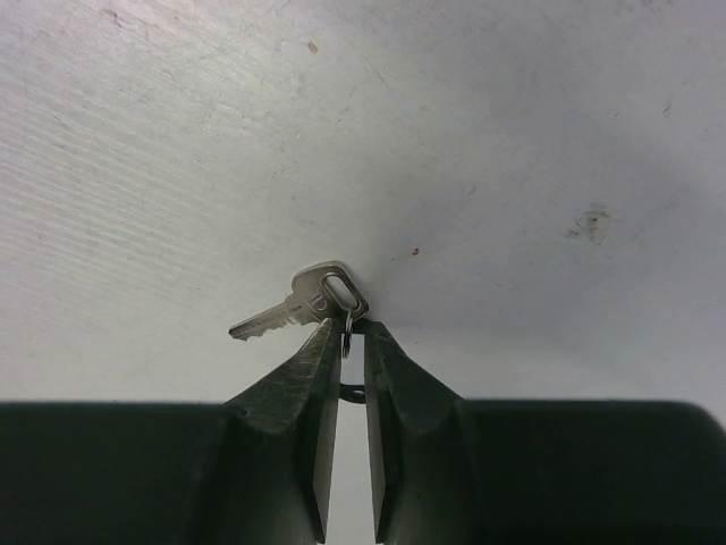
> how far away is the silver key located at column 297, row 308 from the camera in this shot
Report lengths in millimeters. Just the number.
154
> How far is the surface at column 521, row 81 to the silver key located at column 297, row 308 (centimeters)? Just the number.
9.6
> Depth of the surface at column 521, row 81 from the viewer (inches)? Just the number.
4.1
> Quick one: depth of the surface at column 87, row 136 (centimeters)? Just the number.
11.6
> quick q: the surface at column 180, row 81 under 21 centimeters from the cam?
yes
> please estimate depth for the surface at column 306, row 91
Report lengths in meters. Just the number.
0.107
